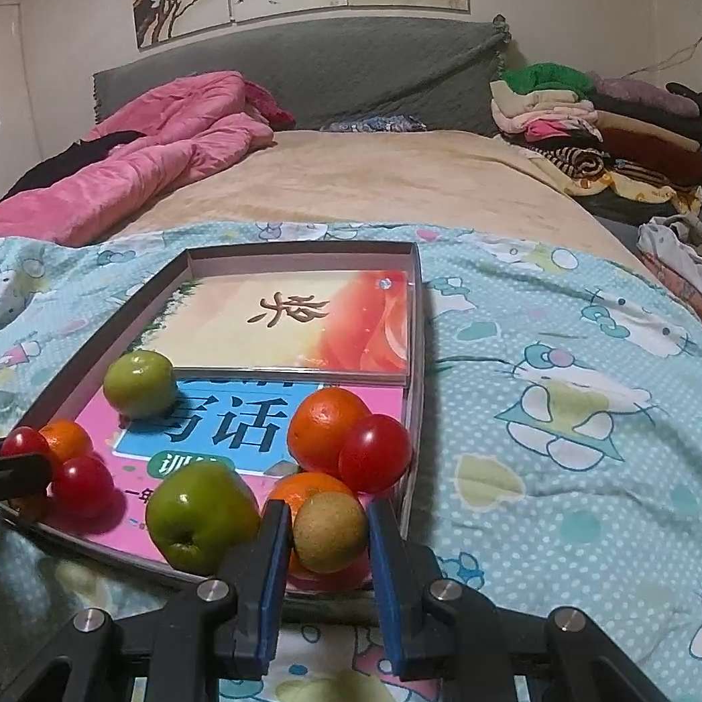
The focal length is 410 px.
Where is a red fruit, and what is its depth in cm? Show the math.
Location: (375, 457)
Endpoints: (361, 492), (390, 417)
Apparent size = √((390 − 361)² + (492 − 417)²) = 80 px
Actual size ≈ 3.0 cm
Depth = focal length × actual size / apparent size = 410 × 3.0 / 80 = 15.4 cm
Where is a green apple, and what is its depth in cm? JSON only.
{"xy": [203, 509], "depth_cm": 13.0}
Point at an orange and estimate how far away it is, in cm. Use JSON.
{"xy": [326, 415], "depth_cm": 17.5}
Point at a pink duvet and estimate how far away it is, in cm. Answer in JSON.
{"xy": [200, 125], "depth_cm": 119.6}
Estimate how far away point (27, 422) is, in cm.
20.5
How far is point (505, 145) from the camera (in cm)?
110.1
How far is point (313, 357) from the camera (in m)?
0.251
